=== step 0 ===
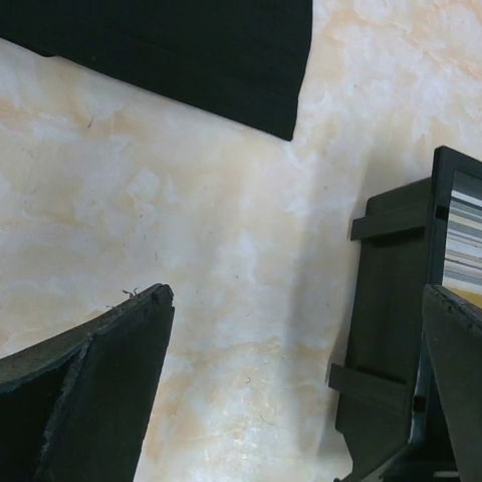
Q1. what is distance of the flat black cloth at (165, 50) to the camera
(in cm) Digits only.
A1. 22.9

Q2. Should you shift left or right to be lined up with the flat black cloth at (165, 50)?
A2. left

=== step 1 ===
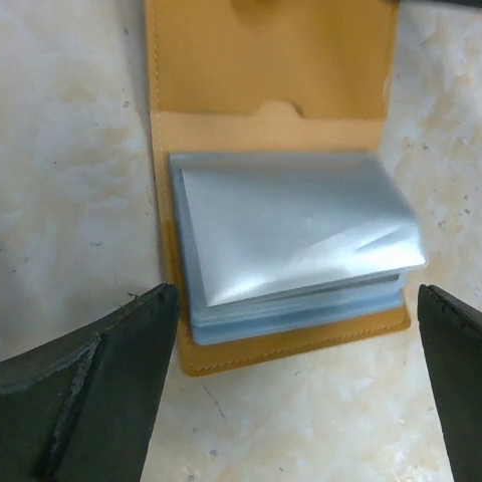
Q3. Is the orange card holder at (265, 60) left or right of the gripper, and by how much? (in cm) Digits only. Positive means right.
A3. -1.2

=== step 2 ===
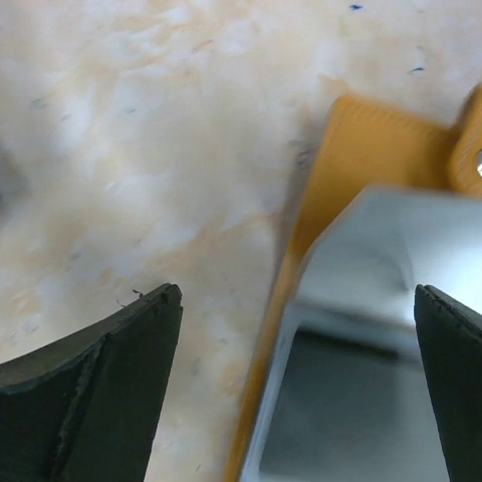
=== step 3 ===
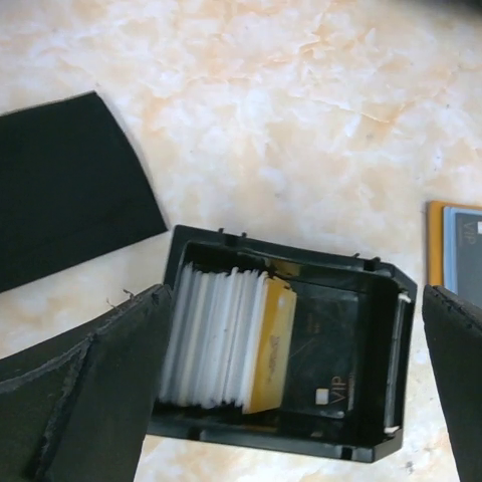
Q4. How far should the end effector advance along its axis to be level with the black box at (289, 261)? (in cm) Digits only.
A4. 8.5

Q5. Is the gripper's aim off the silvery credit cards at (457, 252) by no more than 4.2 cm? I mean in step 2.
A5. no

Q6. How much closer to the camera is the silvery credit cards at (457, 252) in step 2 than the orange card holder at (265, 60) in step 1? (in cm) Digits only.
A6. 3.0

